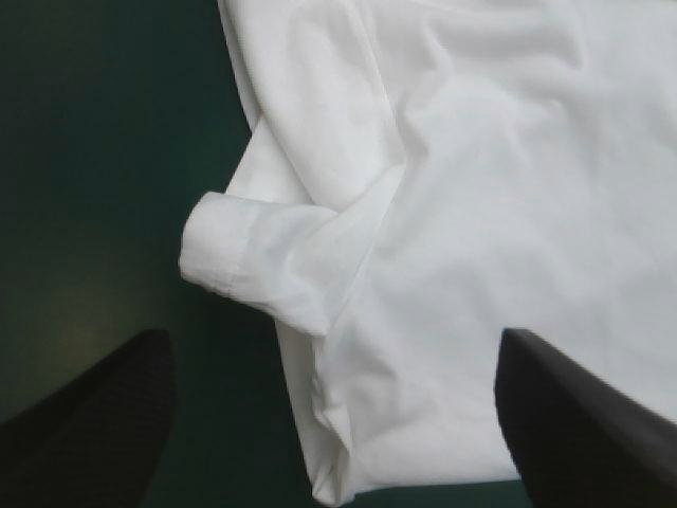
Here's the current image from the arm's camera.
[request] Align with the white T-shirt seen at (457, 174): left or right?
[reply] Right for the white T-shirt seen at (457, 174).
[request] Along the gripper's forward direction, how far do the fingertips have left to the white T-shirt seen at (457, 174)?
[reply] I'd say 154 mm.
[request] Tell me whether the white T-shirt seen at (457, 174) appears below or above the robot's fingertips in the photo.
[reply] The white T-shirt seen at (457, 174) appears above the robot's fingertips in the photo.
